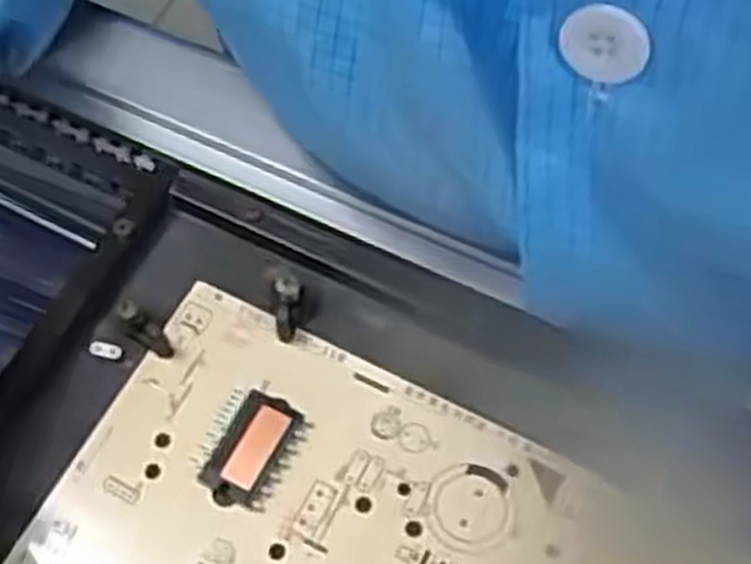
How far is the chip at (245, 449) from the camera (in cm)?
30.4
